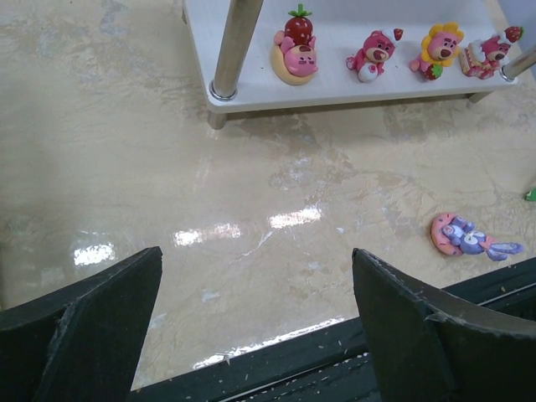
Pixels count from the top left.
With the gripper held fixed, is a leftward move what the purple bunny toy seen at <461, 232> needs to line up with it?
Yes

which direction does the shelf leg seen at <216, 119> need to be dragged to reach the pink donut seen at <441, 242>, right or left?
Right

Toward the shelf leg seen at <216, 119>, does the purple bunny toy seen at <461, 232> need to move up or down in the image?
Up

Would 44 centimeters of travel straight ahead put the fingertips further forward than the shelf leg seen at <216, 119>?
Yes

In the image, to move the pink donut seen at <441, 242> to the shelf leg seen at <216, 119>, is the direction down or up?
Up

